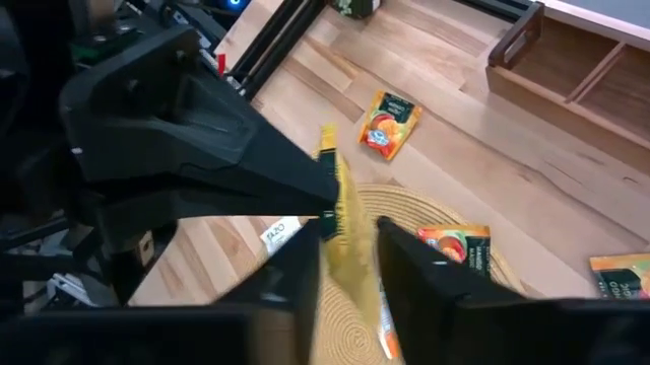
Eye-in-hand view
Does the gap between the lens and the spot at x=571, y=81 exceed 20 inches?
Nope

Does the gap between the lens and the spot at x=537, y=192 exceed 5 inches?
Yep

Does the gap between the lens and the spot at x=233, y=113 exceed 10 inches?
Nope

Does the gap between the lens and the spot at x=279, y=199 exceed 3 inches?
Yep

